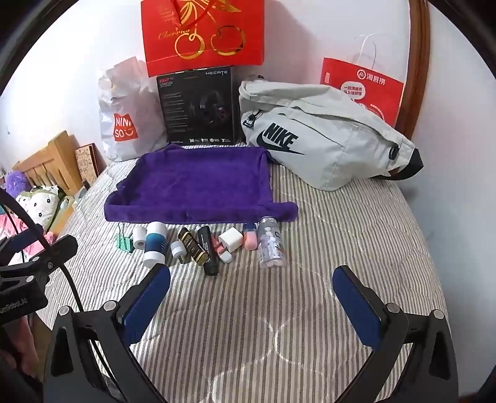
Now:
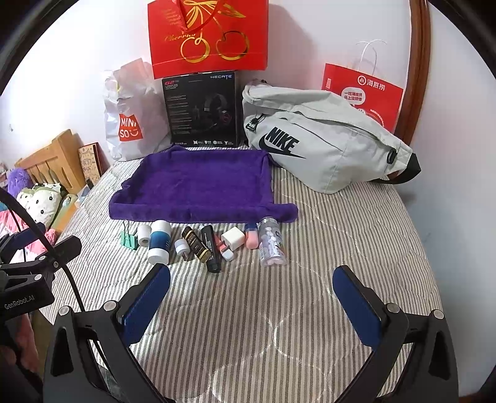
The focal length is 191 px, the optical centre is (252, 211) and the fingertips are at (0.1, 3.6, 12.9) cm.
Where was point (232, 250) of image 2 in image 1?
[230, 251]
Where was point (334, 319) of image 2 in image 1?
[336, 323]
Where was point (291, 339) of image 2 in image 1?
[293, 344]
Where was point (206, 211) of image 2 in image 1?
[203, 211]
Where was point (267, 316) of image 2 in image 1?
[267, 320]
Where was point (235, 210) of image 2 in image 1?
[233, 210]
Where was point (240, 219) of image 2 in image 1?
[238, 219]
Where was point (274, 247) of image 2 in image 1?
[274, 247]
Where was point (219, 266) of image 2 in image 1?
[217, 269]
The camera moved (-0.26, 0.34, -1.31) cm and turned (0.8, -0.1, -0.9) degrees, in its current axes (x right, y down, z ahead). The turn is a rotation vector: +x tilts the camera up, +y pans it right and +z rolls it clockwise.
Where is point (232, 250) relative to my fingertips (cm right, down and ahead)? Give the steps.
Match in image 1: (230, 251)
Lens distortion: small
With the camera's turn undone = (230, 251) rotated by (-0.8, 0.1, 0.9) degrees = (230, 253)
Parallax in y = 253 - 250 = 3 px, too small to triangulate
Depth ~ 29.7 cm
Right of the camera = (x - centre x) * depth / focal length = (232 - 252) * 29.7 / 191 = -3.1 cm
Down from the camera = (y - centre y) * depth / focal length = (250 - 211) * 29.7 / 191 = 6.1 cm
From the fingertips = (right, down, depth) - fingertips = (-3.1, 6.1, 29.7) - (0.1, 3.6, 12.9) = (-3.2, 2.5, 16.8) cm
Between the fingers? no
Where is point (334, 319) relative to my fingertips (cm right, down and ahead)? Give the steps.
Match in image 1: (336, 323)
Lens distortion: too large to triangulate
Depth ~ 22.1 cm
Right of the camera ~ 11.6 cm
Down from the camera ~ 15.4 cm
From the fingertips = (right, down, depth) - fingertips = (11.6, 15.4, 22.1) - (0.1, 3.6, 12.9) = (11.5, 11.8, 9.2) cm
Between the fingers? no
